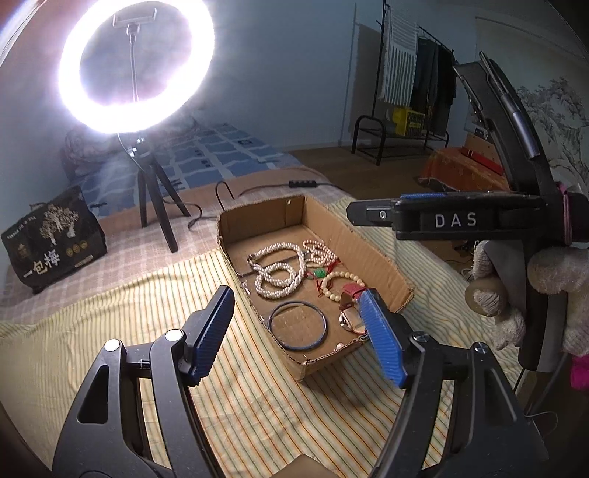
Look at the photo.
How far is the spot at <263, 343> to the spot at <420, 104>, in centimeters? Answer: 247.0
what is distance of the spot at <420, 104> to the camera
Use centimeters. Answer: 174.2
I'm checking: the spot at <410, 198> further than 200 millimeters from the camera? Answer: nope
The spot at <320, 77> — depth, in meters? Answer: 1.582
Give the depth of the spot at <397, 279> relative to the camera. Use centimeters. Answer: 26.6
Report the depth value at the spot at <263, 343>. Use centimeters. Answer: 24.8
